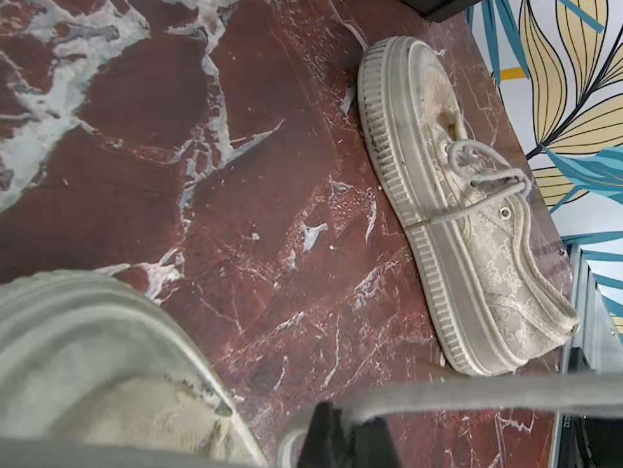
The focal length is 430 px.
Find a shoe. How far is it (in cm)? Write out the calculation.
Location: (501, 316)
Opposite edges: (401, 223), (527, 175)
Size in the image = sqrt((527 - 401)^2 + (223 - 175)^2) = 135 px
True size: about 9.7 cm
Distance = focal length * true size / size in the image = 430 * 9.7 / 135 = 30.9 cm
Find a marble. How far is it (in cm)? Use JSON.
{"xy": [47, 59], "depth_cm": 16.8}
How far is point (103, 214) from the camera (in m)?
0.167
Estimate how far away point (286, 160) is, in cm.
25.2
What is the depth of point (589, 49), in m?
0.599
